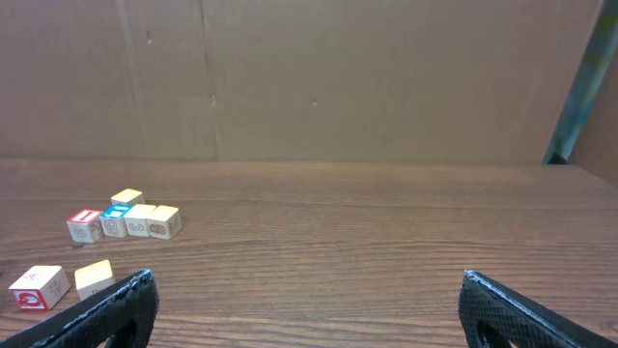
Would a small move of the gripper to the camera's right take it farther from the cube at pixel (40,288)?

Yes.

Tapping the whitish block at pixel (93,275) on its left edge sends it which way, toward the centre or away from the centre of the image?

Toward the centre.

